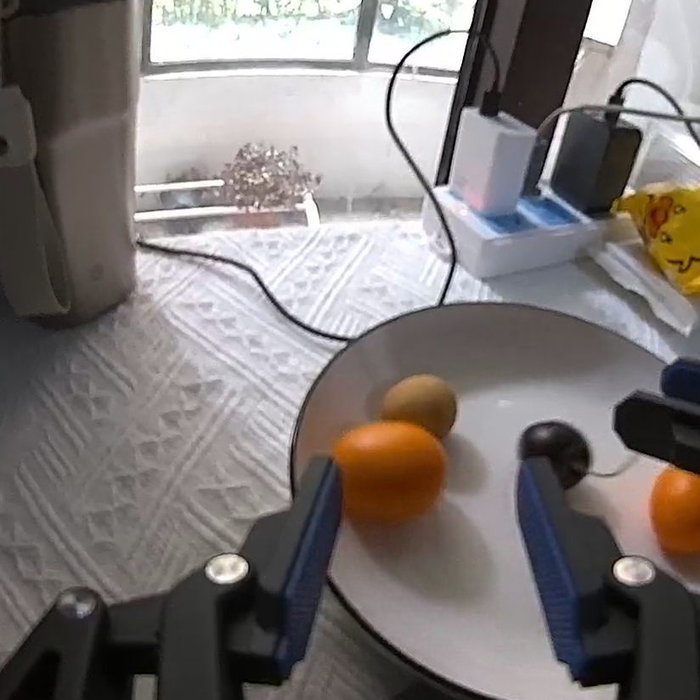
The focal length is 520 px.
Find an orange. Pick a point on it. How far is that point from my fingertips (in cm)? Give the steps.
Where the fingertips would meet: pixel (423, 478), depth ≈ 13.1 cm
Orange: pixel (392, 467), depth ≈ 14.7 cm
Forward = object depth - fingertip depth = 14.7 - 13.1 = 1.6 cm
Right of the fingertips ≈ -0.9 cm
Down from the fingertips ≈ 0.1 cm
Straight-line distance = √(forward² + right² + down²) = √(1.6² + (-0.9)² + 0.1²) = 1.8 cm
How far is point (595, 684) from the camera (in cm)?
6.5
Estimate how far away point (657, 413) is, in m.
0.137
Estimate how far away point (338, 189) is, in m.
1.671
